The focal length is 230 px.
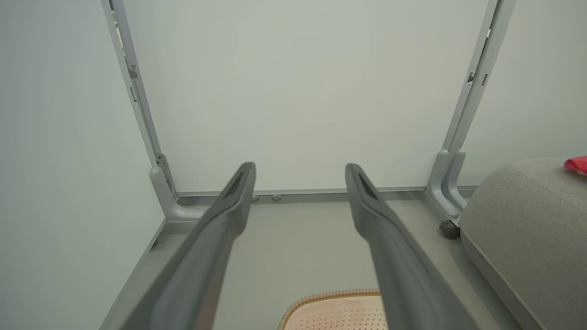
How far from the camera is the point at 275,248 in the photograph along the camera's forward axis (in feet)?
2.220

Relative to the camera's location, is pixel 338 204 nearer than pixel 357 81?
No

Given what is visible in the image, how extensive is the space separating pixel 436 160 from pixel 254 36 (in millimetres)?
709

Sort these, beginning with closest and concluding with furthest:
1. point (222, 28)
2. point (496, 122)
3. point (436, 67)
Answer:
1. point (222, 28)
2. point (436, 67)
3. point (496, 122)

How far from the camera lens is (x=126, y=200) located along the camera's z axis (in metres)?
0.496

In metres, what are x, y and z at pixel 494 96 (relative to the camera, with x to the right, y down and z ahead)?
(0.628, -0.196, 0.683)

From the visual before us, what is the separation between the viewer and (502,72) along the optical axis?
2.123 feet

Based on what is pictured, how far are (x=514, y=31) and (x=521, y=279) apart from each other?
64.5 cm

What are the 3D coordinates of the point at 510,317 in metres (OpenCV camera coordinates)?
(0.516, 0.379, 0.498)

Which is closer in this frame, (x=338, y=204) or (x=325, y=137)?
(x=325, y=137)

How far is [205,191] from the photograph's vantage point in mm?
781

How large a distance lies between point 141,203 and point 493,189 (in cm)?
85.7

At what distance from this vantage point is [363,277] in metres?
0.599

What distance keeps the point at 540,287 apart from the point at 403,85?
0.546 meters

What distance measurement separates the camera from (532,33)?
1.948 feet

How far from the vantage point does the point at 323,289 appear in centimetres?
56.7

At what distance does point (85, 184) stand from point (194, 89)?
1.119 feet

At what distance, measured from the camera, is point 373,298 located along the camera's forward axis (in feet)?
1.382

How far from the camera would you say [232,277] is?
591mm

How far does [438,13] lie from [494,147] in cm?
51.7

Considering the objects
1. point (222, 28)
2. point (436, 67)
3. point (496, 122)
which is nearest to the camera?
point (222, 28)

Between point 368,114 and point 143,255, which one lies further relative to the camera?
point 368,114

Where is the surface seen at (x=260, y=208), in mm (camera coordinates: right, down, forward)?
(-121, 182, 827)
